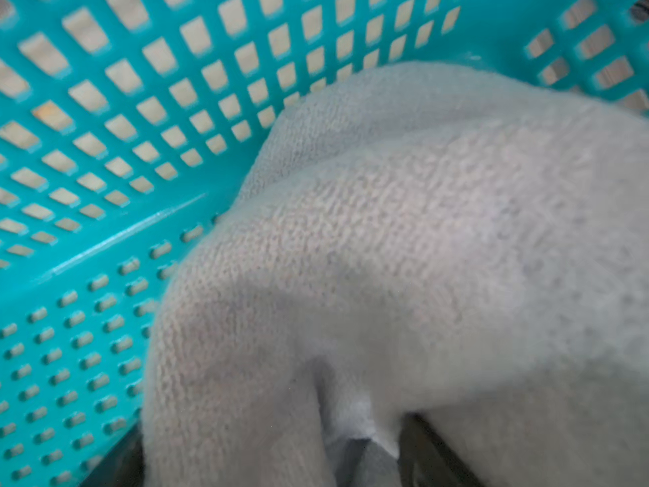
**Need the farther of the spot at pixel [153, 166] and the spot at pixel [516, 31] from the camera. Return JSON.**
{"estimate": "spot at pixel [516, 31]"}

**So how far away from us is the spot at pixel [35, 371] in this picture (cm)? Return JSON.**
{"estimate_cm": 12.9}

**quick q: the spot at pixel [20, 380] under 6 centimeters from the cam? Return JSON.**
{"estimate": false}

